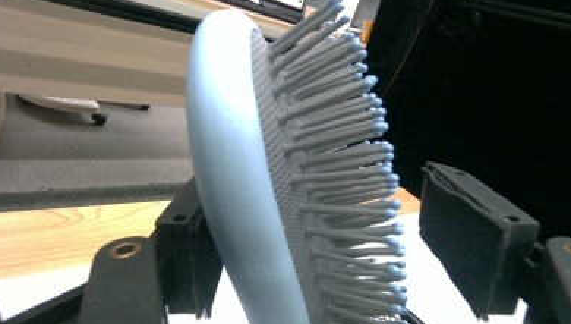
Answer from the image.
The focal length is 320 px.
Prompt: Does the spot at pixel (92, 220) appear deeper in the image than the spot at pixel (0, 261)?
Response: yes

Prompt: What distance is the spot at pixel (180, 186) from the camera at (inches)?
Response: 54.6 inches

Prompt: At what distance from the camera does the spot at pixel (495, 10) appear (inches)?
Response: 42.3 inches

